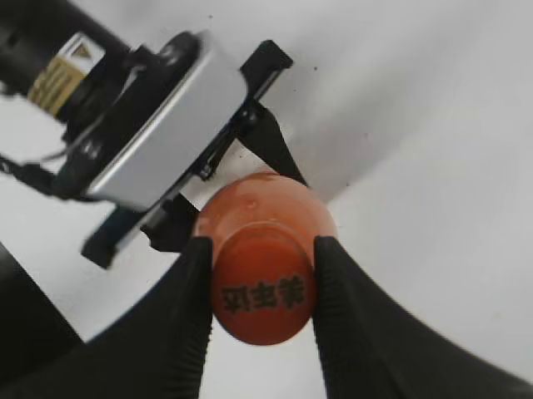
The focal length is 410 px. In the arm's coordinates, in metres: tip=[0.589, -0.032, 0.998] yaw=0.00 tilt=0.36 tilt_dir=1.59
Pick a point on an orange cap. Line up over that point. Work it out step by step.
Orange cap: pixel (262, 290)
Spot straight below the gripper: (264, 269)
Gap right in the image ≈ 0.000 m
Gap up in the image ≈ 0.000 m
Image right, in the arm's axes = (cos(yaw), sin(yaw)) = (cos(0.00), sin(0.00)) = (1.000, 0.000)
Image up, in the arm's axes = (-sin(yaw), cos(yaw)) = (0.000, 1.000)
Move = gap right × image right + gap up × image up = 0.000 × (1.000, 0.000) + 0.000 × (0.000, 1.000) = (0.000, 0.000) m
Goal = tip + move = (0.589, -0.032) + (0.000, 0.000) = (0.589, -0.032) m
Distance to move = √(0.000² + 0.000²) = 0.000 m
Lined up to begin with (within 0.02 m)? 0.000 < 0.02, so yes
